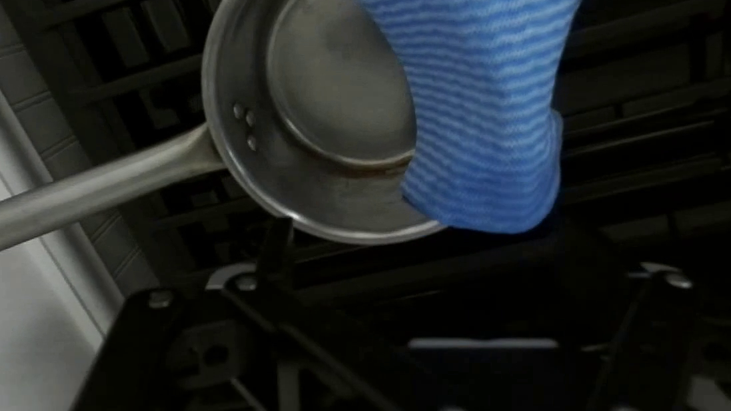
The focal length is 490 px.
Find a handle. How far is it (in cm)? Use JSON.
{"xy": [80, 192], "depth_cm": 24.8}
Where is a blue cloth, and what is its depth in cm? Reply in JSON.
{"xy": [484, 90], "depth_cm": 20.5}
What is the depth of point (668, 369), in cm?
8.0
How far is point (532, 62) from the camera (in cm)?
19.5
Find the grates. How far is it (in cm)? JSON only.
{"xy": [137, 78], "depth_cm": 31.1}
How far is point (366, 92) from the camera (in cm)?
30.7
